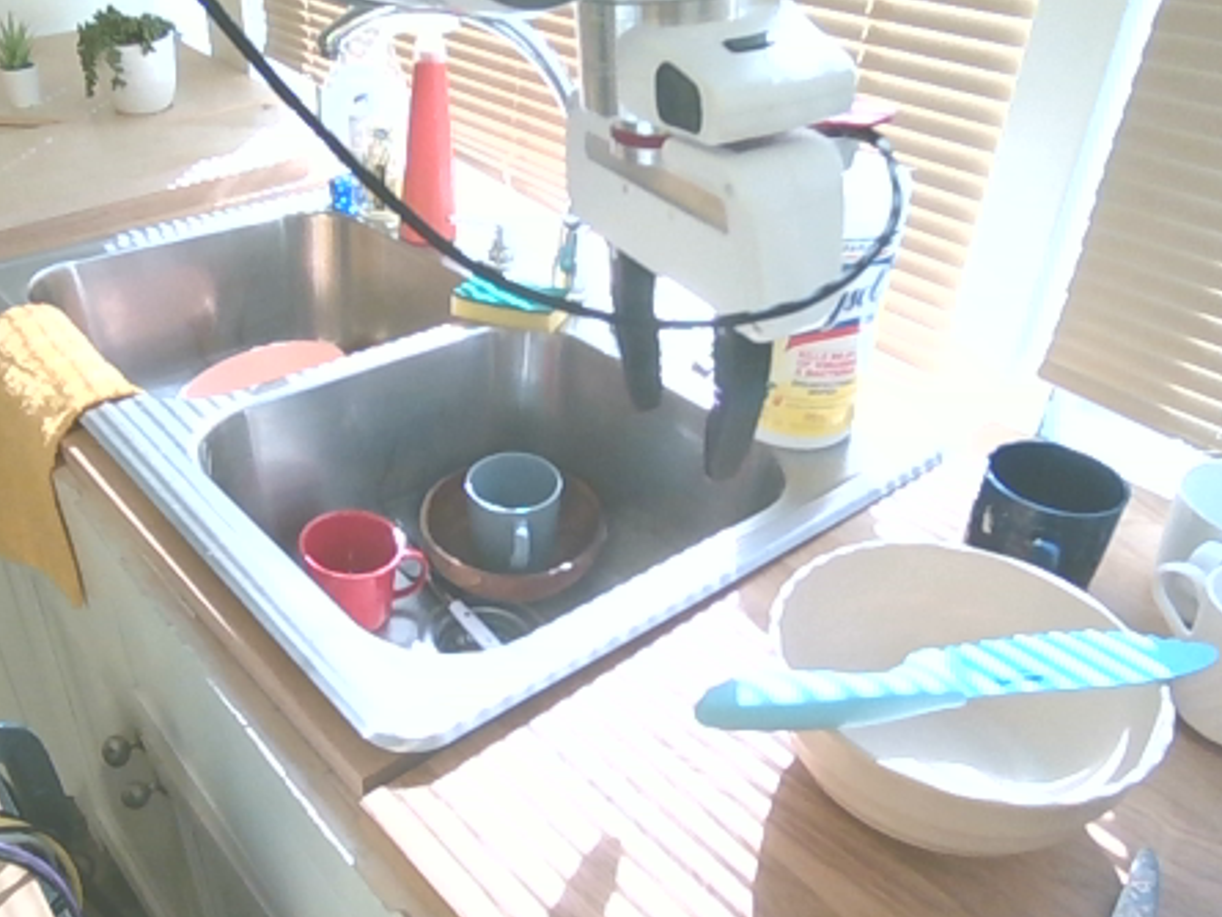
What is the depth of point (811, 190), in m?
0.413
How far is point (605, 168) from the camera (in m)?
0.533
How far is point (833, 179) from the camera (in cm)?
41.5
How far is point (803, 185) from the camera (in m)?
0.411
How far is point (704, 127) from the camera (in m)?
0.405
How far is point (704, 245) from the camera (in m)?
0.459
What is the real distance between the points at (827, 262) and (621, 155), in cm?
13.5
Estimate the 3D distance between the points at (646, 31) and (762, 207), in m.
0.086
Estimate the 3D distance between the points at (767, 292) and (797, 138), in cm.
5.8
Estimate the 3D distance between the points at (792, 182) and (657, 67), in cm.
7.0
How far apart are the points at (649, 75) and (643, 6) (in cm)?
2.6
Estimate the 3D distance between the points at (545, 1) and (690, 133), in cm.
7.7
